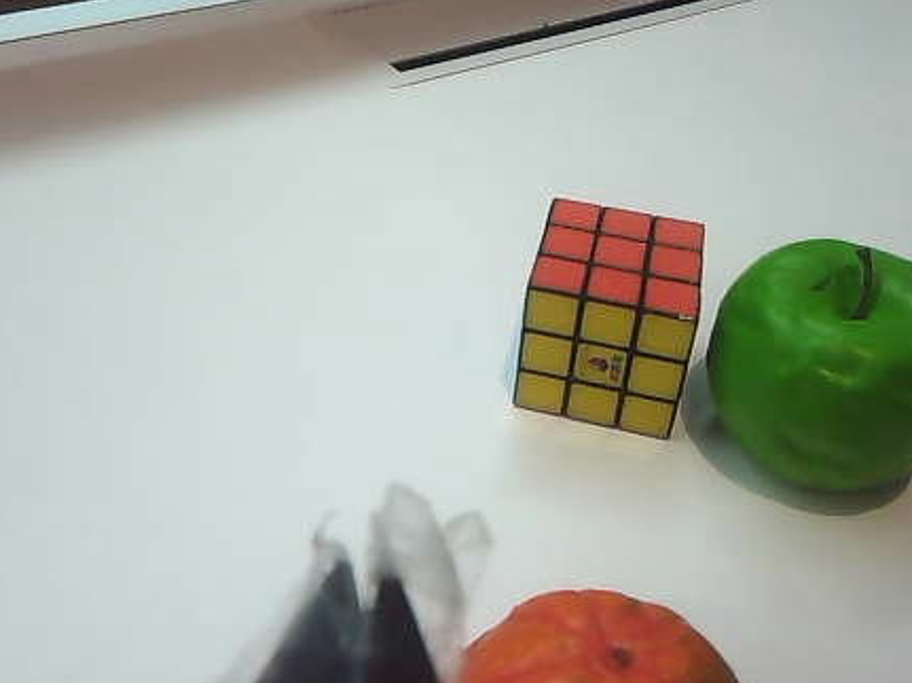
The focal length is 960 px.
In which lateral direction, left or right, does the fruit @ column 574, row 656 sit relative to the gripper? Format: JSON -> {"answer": "right"}
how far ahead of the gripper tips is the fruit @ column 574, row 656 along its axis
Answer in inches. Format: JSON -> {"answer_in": 2.6}
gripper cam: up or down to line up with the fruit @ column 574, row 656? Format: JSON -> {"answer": "down"}
